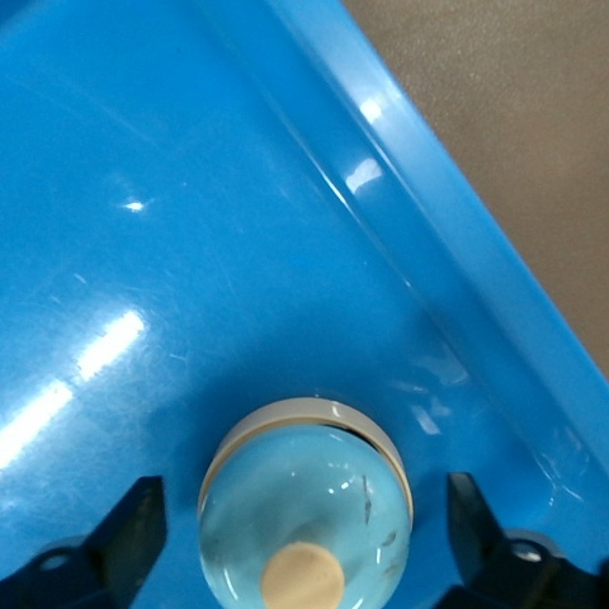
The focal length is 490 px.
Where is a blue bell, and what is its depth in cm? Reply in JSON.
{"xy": [311, 487], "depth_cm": 12.9}
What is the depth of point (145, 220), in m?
0.145
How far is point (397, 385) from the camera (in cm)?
15.4
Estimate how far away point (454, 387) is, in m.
0.154
